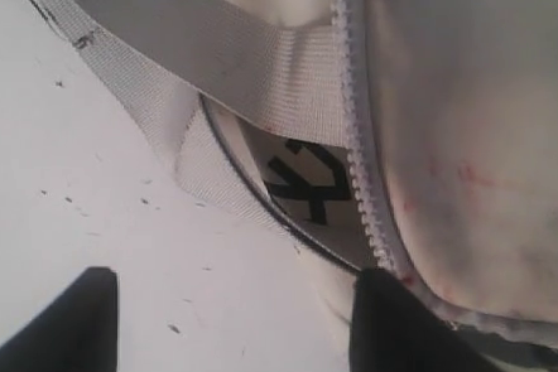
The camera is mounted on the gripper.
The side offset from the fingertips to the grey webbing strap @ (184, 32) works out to 1.9 cm left.
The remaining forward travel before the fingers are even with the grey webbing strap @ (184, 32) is 12.7 cm.
